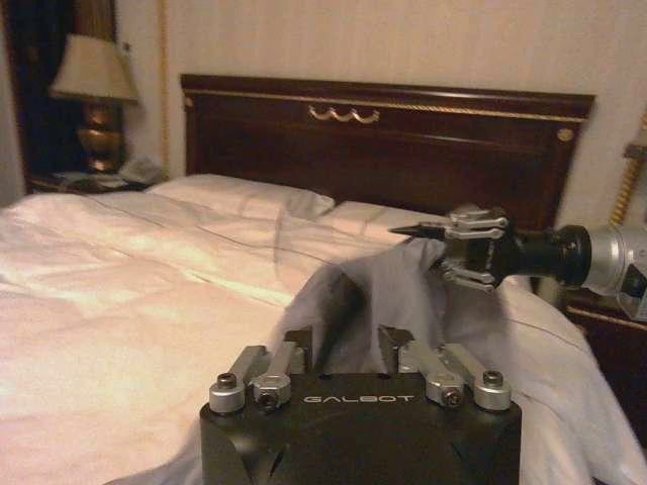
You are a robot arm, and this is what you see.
Query: Is the point at <35, 156> farther from the camera than the point at <432, 196>?
Result: Yes
Query: Out of the point at <439, 125> and the point at <94, 254>, which one is the farther away? Use a full sentence.
Result: Between the point at <439, 125> and the point at <94, 254>, the more distant from the lens is the point at <439, 125>.
Query: Between the point at <16, 117> and the point at <134, 468>, which is at greater depth? Use a full sentence.
Result: Checking the point at <16, 117> against the point at <134, 468>, the farther from the camera turns out to be the point at <16, 117>.
